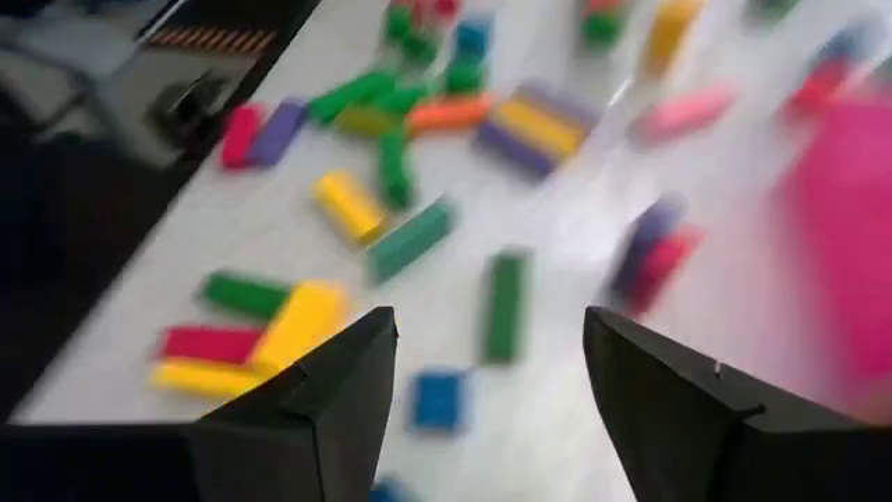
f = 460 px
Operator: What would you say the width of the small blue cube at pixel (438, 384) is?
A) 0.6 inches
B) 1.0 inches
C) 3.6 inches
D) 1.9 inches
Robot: B
